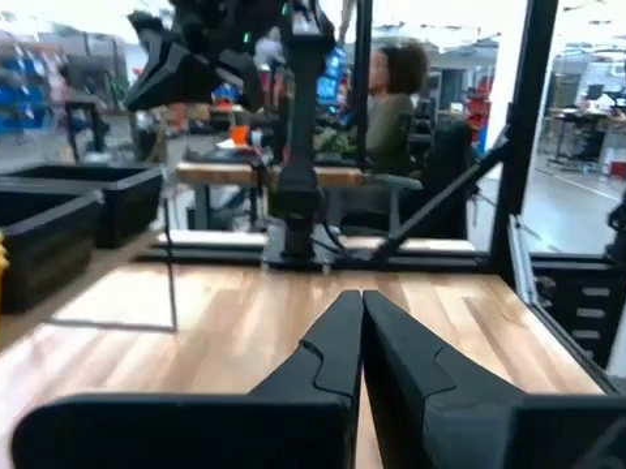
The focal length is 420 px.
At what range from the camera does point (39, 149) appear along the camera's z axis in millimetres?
4451

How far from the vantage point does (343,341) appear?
7.3 cm

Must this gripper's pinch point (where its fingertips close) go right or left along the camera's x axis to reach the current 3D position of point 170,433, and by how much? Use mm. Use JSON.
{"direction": "left", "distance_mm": 26}

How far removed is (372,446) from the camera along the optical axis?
38.8cm

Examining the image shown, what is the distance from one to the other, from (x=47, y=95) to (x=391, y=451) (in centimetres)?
533.2

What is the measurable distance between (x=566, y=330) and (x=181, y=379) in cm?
69.4

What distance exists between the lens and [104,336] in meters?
0.55

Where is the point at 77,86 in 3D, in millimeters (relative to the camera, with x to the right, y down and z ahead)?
(-2492, -1571, 4546)

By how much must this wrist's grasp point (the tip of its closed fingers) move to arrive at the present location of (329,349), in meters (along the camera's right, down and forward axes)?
(-0.012, 0.000, -0.038)

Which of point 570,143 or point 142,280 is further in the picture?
point 570,143

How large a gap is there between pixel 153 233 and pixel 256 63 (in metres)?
0.22

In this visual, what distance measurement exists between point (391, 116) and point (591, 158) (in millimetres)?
4293

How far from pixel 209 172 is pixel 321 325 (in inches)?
70.50

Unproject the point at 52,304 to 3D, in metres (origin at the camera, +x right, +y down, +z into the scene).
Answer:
(-0.200, 0.054, 0.329)

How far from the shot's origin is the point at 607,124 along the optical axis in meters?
4.70

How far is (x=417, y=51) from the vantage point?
171.6cm

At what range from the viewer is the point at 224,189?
205.4 cm

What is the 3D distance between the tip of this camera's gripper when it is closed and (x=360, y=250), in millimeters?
692

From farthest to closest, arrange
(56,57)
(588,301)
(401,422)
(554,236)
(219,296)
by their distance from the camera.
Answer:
1. (56,57)
2. (554,236)
3. (588,301)
4. (219,296)
5. (401,422)

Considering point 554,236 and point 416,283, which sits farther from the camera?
point 554,236

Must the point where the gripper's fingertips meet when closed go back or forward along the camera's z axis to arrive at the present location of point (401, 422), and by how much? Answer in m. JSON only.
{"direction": "back", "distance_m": 0.039}

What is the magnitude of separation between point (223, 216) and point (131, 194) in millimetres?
1725

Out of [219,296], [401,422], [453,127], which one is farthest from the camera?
[453,127]

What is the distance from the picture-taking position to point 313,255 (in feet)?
2.53

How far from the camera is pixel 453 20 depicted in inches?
168.23

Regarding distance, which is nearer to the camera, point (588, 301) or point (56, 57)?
point (588, 301)

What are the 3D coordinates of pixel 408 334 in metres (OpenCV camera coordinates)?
(0.018, 0.018, 0.077)
